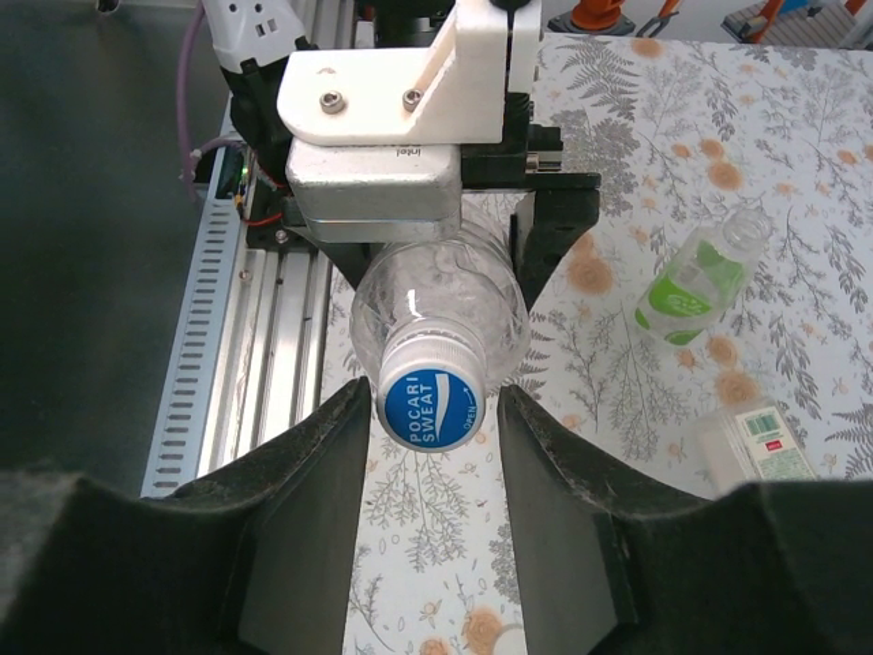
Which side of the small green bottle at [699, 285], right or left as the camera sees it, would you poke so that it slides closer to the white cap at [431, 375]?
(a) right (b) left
a
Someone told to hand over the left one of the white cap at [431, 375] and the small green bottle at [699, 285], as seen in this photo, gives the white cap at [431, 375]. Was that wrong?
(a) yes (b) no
b
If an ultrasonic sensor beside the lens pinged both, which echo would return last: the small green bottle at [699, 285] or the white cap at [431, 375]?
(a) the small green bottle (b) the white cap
a
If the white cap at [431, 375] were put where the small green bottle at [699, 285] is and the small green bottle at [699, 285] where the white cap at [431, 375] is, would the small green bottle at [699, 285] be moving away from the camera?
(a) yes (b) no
b
